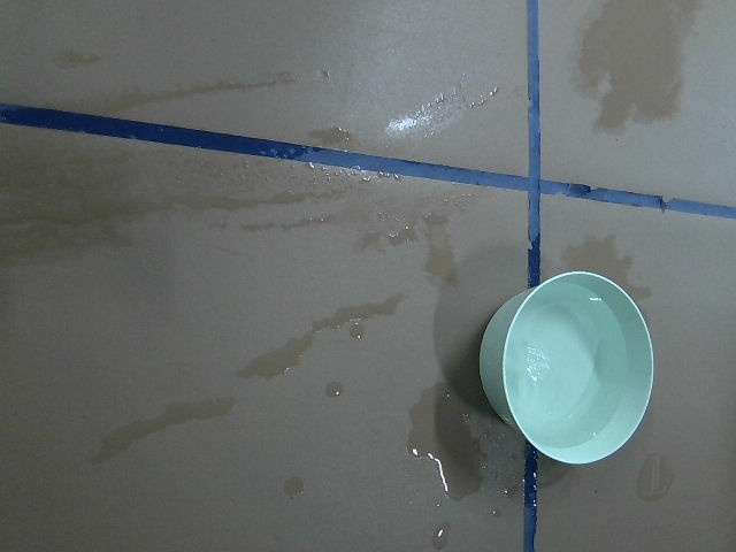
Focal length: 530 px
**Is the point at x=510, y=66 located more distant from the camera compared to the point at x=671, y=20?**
nope

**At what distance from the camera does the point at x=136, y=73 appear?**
approximately 11.5 inches

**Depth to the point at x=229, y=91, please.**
approximately 12.2 inches

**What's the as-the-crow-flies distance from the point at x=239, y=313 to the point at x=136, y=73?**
approximately 5.6 inches

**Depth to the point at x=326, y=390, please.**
approximately 12.6 inches

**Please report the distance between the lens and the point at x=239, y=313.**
approximately 12.0 inches

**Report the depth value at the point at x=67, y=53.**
approximately 11.0 inches

